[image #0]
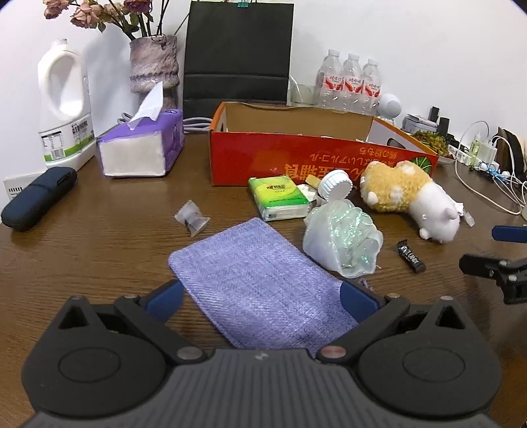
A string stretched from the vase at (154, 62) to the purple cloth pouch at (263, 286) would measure 58.0 cm.
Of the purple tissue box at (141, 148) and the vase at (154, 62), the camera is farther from the vase.
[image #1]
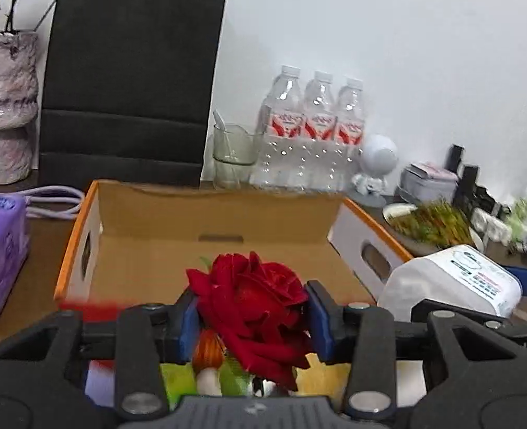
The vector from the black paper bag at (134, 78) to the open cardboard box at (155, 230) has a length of 22.2 cm.
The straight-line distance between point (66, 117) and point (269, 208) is 32.2 cm.
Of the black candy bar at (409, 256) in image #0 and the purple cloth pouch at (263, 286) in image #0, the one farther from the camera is the black candy bar.
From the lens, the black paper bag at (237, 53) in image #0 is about 48.4 cm away.
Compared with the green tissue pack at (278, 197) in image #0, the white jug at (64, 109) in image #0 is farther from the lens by 4.0 cm.
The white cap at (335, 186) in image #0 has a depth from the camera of 26.8 cm.
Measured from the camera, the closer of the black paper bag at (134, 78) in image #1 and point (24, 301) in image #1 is point (24, 301) in image #1.
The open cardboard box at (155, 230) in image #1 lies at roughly 48.3 cm from the camera.
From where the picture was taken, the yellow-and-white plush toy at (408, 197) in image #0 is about 25.6 cm away.
